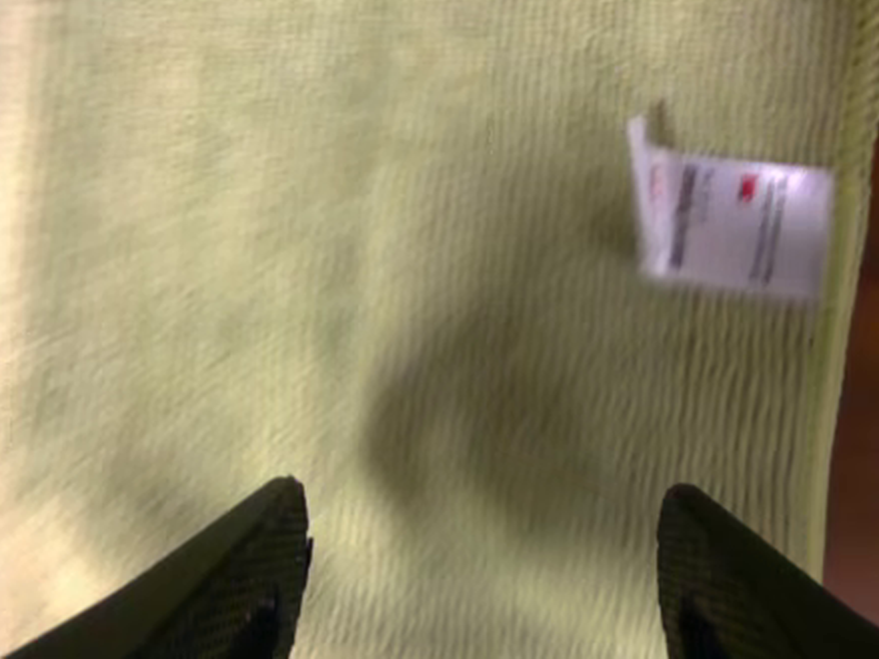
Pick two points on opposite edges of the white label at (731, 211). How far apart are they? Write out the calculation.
True size ≈ 3.3 cm
Edge pixels: (635, 198), (832, 226)
Apparent size = √((832 - 635)² + (226 - 198)²) = 199 px
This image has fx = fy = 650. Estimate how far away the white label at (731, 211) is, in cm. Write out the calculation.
Depth = focal length · true size / apparent size = 650 · 3.3 / 199 = 10.8 cm
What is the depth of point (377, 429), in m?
0.119
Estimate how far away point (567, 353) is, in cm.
11.5
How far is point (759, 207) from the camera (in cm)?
11.1
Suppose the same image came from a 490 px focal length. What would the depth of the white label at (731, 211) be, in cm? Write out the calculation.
Depth = focal length · true size / apparent size = 490 · 3.3 / 199 = 8.1 cm
